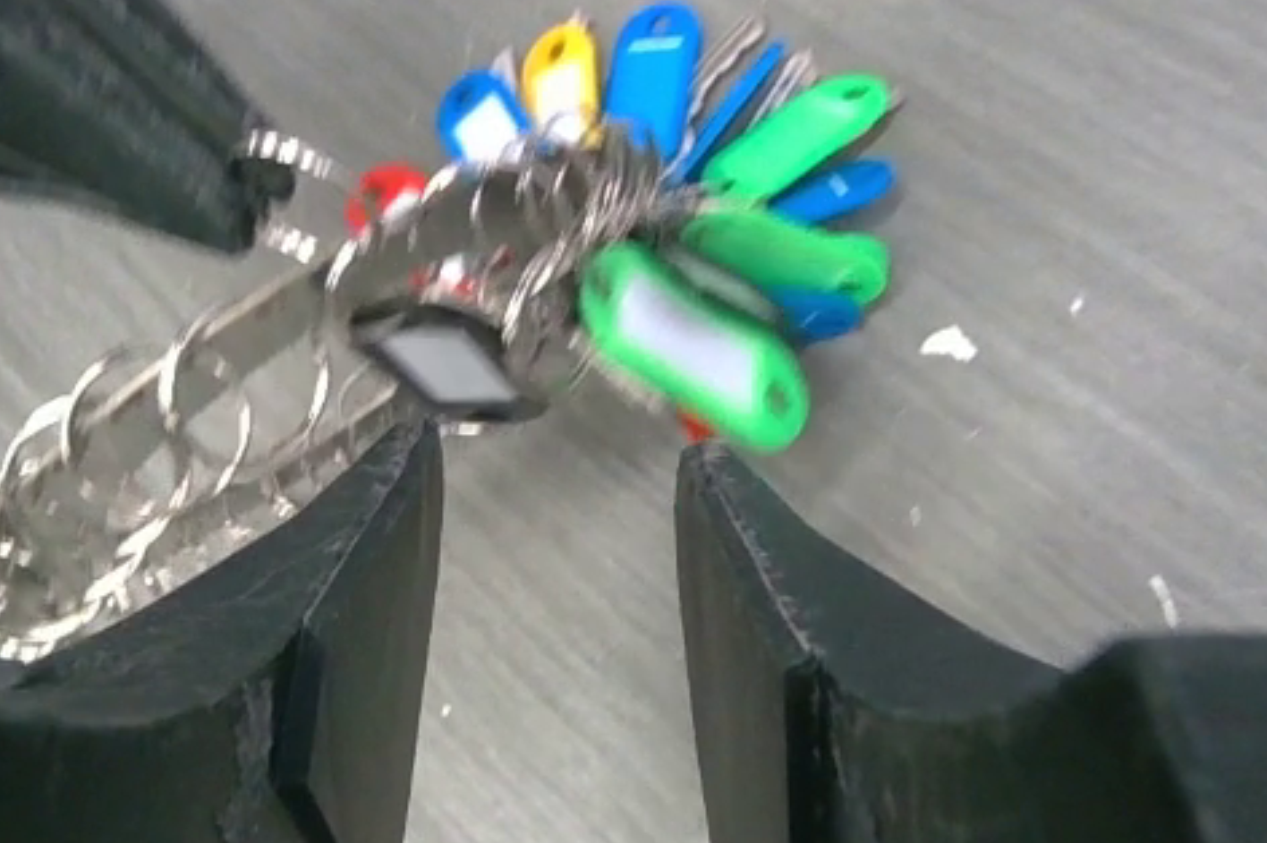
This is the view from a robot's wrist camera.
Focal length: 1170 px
Operator: As the frame is displayed, does the blue tag seen at (659, 44) sit down or up from the green tag seen at (672, 339)?
(A) up (B) down
Robot: (A) up
Operator: Assuming the yellow tag seen at (562, 57) stays put, should the green tag seen at (672, 339) be carried down or up in the picture to reach it?
(A) up (B) down
Robot: (A) up
Operator: i need to know: does the green tag seen at (672, 339) go farther from the camera or closer to the camera when it's moved to the blue tag seen at (659, 44)?
(A) closer (B) farther
Robot: (B) farther
Operator: Is the width of the green tag seen at (672, 339) smaller than 3.2 centimeters?
(A) Yes (B) No
Robot: (A) Yes
Operator: which direction in depth does the green tag seen at (672, 339) travel to get to the yellow tag seen at (562, 57): farther from the camera or closer to it?
(A) farther (B) closer
Robot: (A) farther
